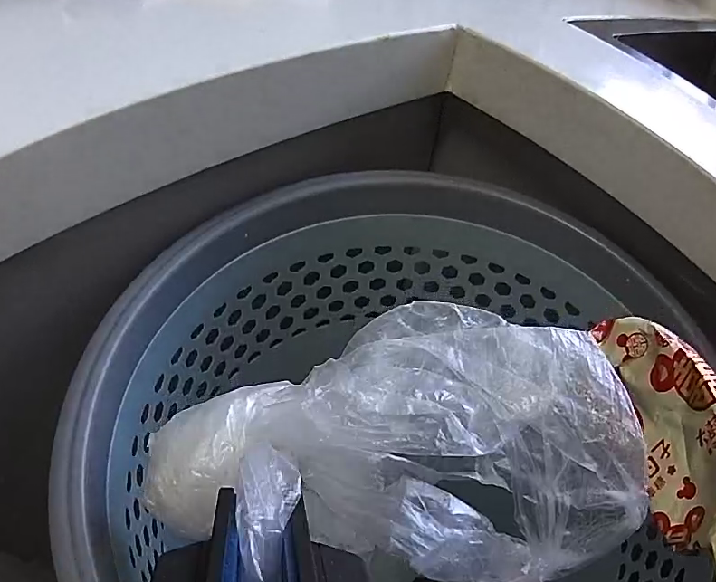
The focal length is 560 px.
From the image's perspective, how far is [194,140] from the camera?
0.596 ft

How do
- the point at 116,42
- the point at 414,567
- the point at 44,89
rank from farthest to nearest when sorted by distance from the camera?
the point at 116,42 > the point at 44,89 > the point at 414,567

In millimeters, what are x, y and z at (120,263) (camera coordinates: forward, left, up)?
(198, 90, 12)

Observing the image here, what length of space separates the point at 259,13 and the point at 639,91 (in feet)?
0.573

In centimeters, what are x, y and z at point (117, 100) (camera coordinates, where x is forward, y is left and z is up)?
(15.5, 7.2, 6.2)

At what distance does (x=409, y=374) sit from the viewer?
124mm

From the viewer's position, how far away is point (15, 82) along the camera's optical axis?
16.5 cm

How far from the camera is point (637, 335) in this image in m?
0.163

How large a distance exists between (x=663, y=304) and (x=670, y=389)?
9.0cm

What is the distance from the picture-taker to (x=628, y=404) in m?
0.118

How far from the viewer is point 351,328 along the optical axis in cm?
30.3

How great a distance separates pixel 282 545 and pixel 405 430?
0.036 m

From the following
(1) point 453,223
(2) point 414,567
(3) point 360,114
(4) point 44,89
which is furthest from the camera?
(1) point 453,223

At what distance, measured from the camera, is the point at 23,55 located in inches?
7.26

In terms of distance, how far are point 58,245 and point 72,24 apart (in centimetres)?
11.7

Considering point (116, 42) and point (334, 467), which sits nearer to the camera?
point (334, 467)

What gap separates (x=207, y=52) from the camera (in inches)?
7.30

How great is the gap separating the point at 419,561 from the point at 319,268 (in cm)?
17.5

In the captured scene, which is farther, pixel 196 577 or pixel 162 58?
pixel 162 58

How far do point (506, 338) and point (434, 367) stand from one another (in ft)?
0.061

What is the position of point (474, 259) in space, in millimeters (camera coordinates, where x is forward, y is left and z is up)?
(275, -59, 17)

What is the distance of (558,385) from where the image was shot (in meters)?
0.119
